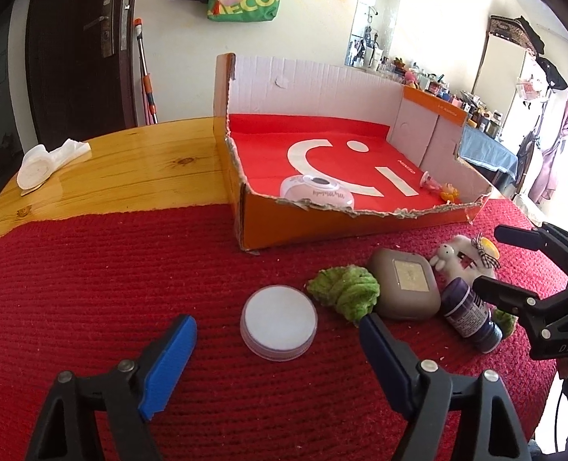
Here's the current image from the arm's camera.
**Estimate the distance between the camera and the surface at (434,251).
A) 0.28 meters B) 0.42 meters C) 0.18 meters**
C

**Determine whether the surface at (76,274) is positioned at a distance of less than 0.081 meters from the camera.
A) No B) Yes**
A

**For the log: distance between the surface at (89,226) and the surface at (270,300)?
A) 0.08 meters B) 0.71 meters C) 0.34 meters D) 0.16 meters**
D

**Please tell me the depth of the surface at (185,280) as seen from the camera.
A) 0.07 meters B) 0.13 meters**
B

